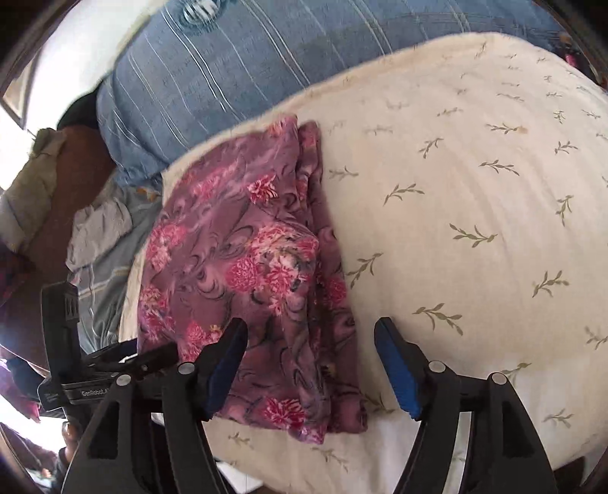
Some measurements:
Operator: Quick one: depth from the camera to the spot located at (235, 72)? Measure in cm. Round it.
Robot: 32 centimetres
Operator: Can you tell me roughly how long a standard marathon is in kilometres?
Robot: About 42.2 km
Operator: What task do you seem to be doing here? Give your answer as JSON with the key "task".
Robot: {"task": "folding or tidying clothes"}
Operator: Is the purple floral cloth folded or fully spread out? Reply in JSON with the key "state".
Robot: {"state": "folded"}
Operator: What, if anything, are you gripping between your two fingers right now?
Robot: Nothing, the fingers are open
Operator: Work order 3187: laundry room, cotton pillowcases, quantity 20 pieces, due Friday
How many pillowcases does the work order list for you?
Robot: 20 pieces
